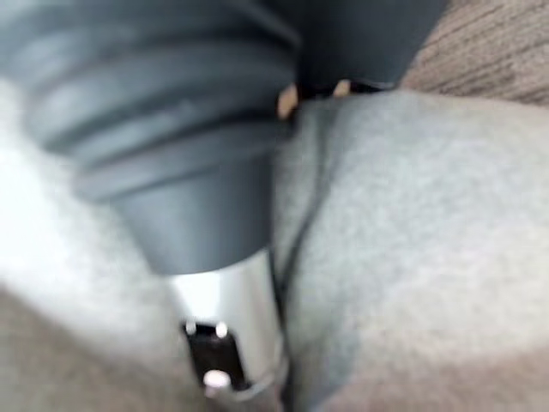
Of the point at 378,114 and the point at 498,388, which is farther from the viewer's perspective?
the point at 378,114

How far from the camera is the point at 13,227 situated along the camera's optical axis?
7.0 cm

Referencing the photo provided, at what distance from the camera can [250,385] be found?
2.45 inches

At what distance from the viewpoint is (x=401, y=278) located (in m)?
0.059

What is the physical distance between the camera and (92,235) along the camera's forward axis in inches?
2.74

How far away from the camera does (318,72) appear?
6.8 centimetres

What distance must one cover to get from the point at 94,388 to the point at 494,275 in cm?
10.7

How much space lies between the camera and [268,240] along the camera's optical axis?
6.1 centimetres

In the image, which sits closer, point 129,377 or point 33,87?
point 33,87

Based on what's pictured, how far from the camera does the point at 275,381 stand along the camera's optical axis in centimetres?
6.6

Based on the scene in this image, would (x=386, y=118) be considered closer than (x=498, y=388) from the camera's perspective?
No

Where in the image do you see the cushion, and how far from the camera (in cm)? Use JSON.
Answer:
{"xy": [413, 215], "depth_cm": 6.4}

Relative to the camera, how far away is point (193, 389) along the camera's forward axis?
6.2 cm

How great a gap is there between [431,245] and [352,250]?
0.061ft

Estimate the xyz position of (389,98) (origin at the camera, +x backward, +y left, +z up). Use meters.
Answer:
(-0.075, -0.035, 0.034)

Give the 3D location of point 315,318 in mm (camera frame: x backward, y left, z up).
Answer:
(-64, -12, -25)

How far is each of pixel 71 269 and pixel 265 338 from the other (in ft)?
0.190

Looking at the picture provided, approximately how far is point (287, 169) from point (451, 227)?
44 mm
